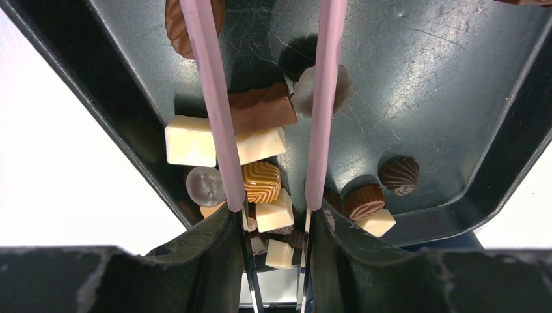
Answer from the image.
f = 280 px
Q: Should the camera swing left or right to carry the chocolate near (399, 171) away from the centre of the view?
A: Left
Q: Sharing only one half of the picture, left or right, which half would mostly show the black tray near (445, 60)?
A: Right
